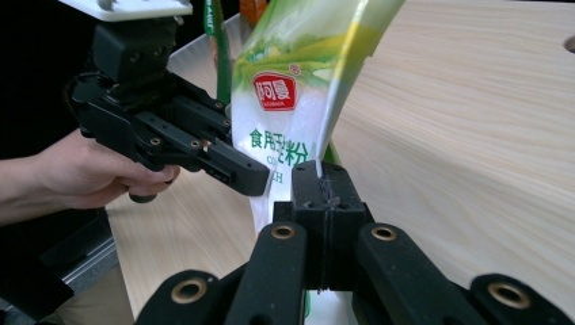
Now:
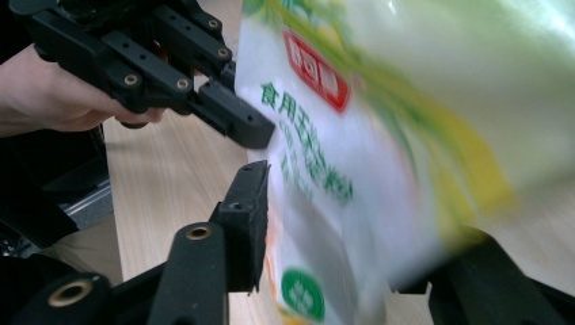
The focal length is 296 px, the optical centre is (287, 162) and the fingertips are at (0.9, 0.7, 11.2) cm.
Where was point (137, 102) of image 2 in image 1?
[157, 160]
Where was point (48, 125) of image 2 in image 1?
[68, 202]
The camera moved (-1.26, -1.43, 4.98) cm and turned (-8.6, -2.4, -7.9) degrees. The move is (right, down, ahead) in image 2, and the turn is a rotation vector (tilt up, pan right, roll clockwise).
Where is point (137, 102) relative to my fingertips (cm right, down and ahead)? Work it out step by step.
Same point in image 1: (157, 160)
Lens distortion: too large to triangulate
Depth by eye ≈ 14.9 cm
Right of the camera = (x - centre x) * depth / focal length = (137 - 287) * 14.9 / 296 = -7.6 cm
Down from the camera = (y - centre y) * depth / focal length = (102 - 162) * 14.9 / 296 = -3.0 cm
From the fingertips = (right, down, depth) - fingertips = (-7.6, -3.0, 14.9) - (0.9, 0.7, 11.2) = (-8.5, -3.7, 3.7) cm
Between the fingers? no
